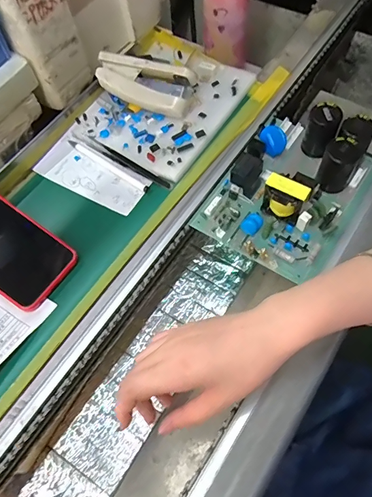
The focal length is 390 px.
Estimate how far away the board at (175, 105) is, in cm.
48.2
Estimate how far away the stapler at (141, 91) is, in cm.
46.5
